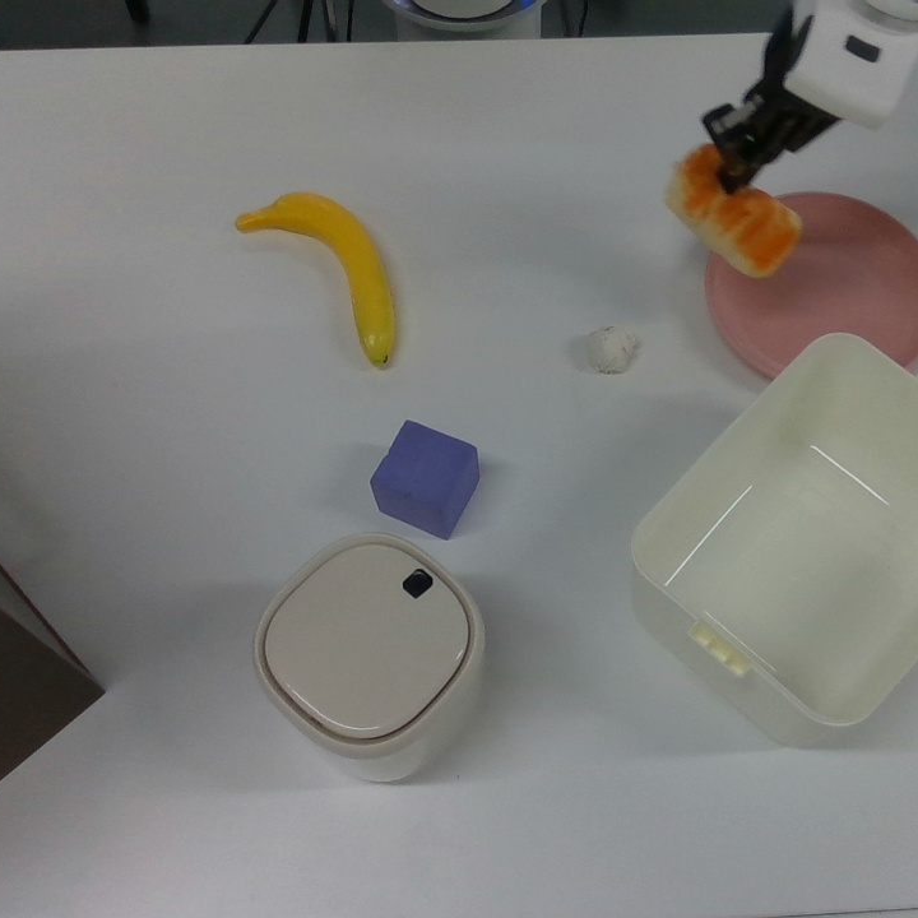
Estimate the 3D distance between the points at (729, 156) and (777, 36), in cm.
9.0
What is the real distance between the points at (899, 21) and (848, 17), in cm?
2.9
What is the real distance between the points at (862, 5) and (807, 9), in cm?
3.3
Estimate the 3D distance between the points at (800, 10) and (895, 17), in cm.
5.8
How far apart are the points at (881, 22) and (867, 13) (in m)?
0.010
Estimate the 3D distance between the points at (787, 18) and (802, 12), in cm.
4.1
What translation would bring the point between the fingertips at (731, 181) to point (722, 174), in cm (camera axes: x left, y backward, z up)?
0.9, 1.5, 0.2
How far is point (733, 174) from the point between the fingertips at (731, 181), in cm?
2.9
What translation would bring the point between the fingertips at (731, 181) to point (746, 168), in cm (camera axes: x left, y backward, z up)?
-0.5, 4.2, -0.1
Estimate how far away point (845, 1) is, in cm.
65.4
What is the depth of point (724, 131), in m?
0.765
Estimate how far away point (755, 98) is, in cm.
76.0
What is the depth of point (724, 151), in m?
0.782
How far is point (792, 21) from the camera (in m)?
0.708
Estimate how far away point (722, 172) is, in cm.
85.6
